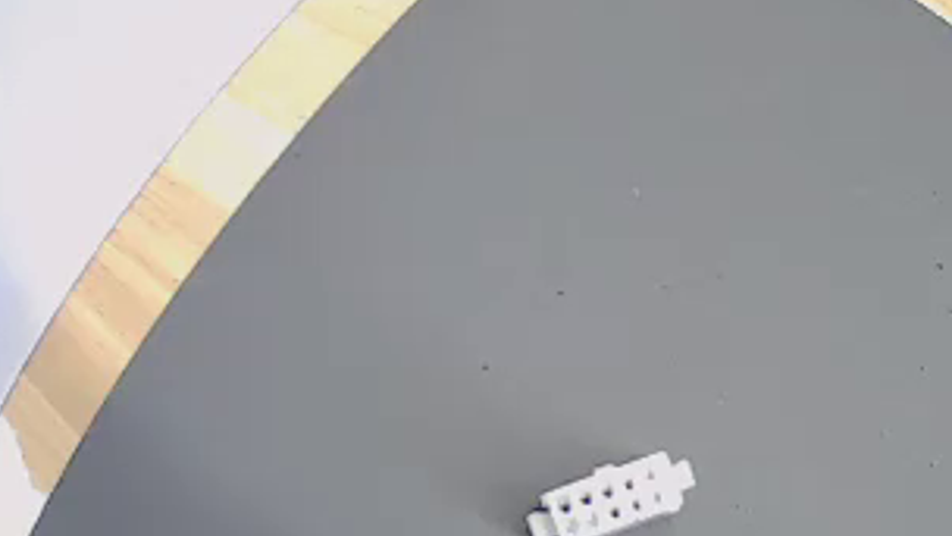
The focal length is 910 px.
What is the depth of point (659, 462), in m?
0.158
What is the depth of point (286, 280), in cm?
19.0
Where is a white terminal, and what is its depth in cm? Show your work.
Pixel: (624, 496)
Edge pixels: (532, 528), (690, 470)
Apparent size = √((690 − 532)² + (528 − 470)²) = 168 px
Actual size ≈ 3.1 cm
Distance from the camera = focal length × actual size / apparent size = 910 × 3.1 / 168 = 16.8 cm
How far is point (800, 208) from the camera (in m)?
0.192
